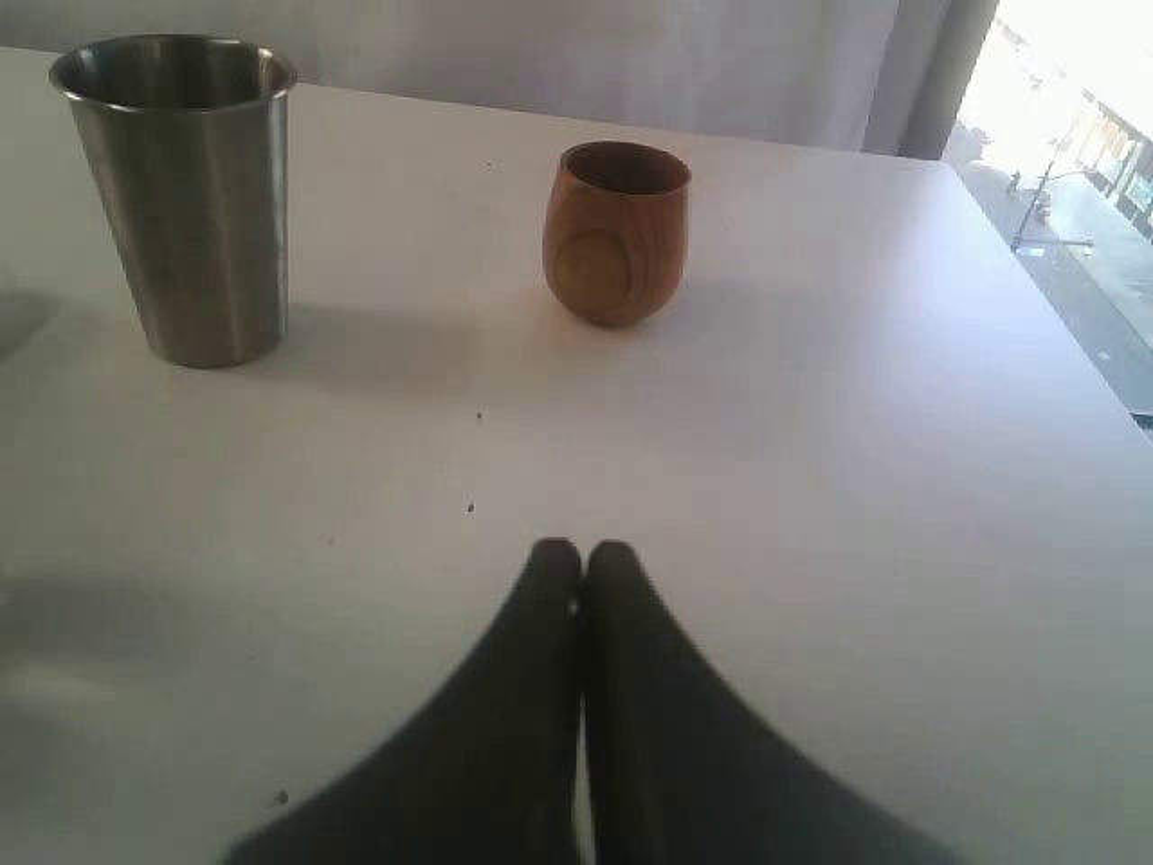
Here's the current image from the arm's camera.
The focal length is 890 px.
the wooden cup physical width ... 7.1 centimetres
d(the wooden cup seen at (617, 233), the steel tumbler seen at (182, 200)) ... 18.5 centimetres
